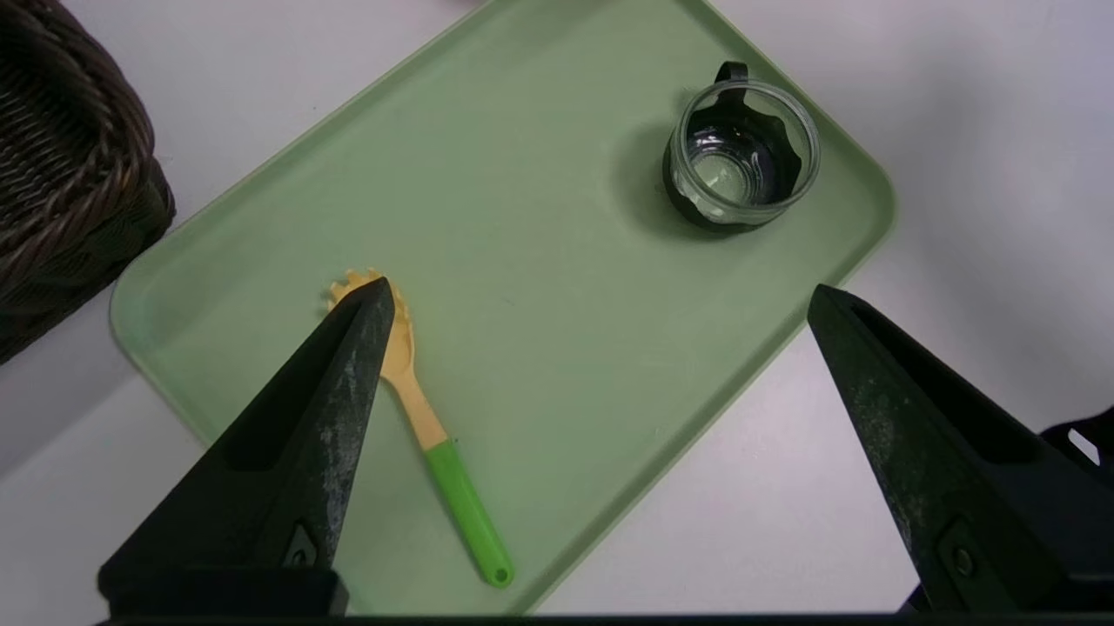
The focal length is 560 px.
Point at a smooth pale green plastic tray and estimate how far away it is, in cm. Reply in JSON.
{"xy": [540, 104], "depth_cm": 33.8}
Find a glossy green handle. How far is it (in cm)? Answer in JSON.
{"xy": [436, 442], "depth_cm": 28.0}
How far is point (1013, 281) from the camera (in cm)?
34.2
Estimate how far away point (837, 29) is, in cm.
36.9
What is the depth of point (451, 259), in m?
0.313
